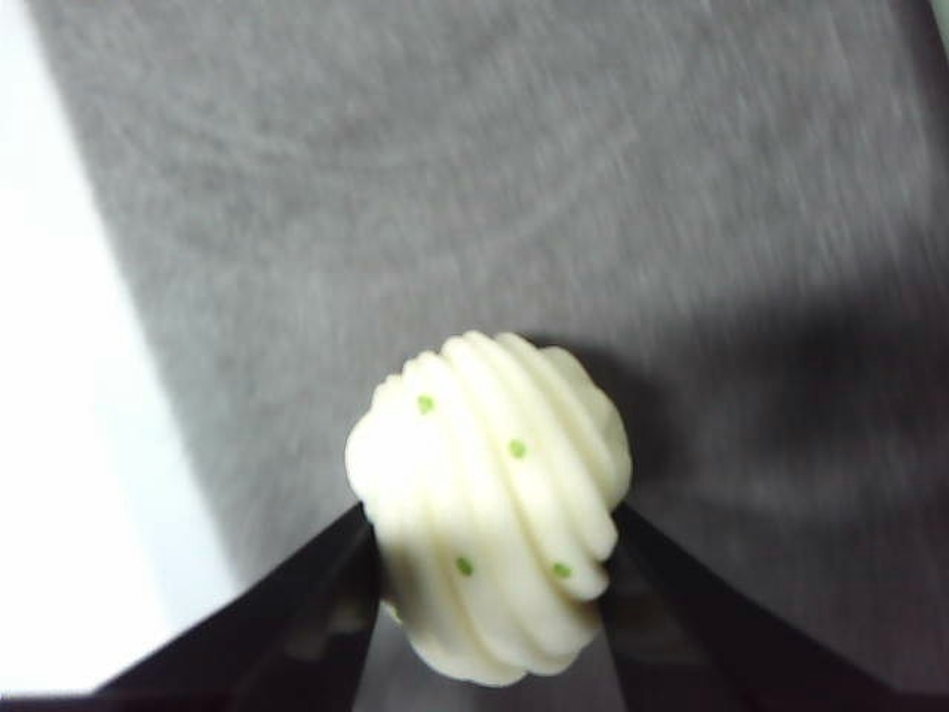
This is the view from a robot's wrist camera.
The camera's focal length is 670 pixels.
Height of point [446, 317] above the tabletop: 0 mm
